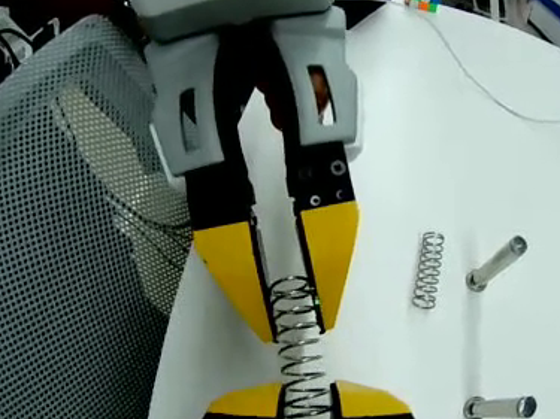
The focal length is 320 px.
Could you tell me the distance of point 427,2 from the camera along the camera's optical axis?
0.454 metres

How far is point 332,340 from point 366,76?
28.3cm

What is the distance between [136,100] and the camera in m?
0.199

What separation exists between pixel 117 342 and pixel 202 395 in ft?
0.238

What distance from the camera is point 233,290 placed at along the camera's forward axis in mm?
108

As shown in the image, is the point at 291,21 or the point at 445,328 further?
the point at 445,328

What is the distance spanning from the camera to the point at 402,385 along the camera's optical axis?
155 millimetres

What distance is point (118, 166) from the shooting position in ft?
0.645

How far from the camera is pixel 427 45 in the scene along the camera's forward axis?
0.376m

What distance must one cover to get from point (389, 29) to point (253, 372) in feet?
1.579

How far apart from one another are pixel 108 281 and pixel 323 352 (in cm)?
14.8

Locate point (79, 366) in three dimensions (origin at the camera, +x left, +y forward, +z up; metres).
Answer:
(0.133, 0.155, -0.096)

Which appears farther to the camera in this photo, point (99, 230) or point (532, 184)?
point (532, 184)

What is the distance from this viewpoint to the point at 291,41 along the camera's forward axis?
0.112 m

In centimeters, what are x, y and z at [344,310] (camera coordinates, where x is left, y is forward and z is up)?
(-3.9, 18.5, -6.3)

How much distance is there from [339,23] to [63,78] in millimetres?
166

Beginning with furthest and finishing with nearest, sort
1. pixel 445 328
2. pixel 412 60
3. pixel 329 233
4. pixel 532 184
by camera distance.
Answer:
pixel 412 60, pixel 532 184, pixel 445 328, pixel 329 233

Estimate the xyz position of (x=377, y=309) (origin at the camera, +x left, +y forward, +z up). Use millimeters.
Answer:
(-60, 183, -63)

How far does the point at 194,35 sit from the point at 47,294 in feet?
0.536

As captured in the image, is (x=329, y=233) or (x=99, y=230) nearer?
(x=329, y=233)

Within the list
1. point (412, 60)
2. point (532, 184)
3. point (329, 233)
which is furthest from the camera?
point (412, 60)

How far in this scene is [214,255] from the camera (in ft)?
0.357

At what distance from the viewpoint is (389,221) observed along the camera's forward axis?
21.8 cm
